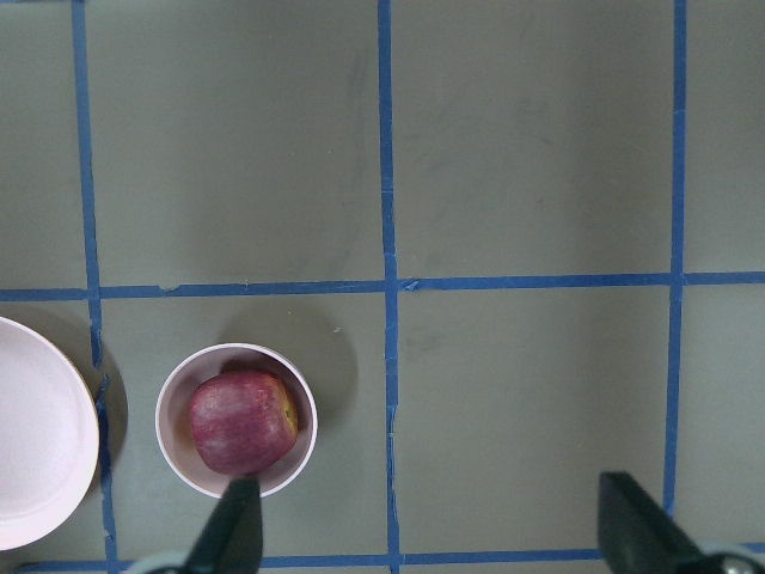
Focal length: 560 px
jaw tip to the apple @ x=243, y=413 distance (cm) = 26.6
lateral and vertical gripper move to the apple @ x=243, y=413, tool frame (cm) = left: 11.6, down: 5.6
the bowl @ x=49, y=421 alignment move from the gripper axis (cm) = left: 29.2, down: 8.3
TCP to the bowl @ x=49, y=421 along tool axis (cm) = 28.7
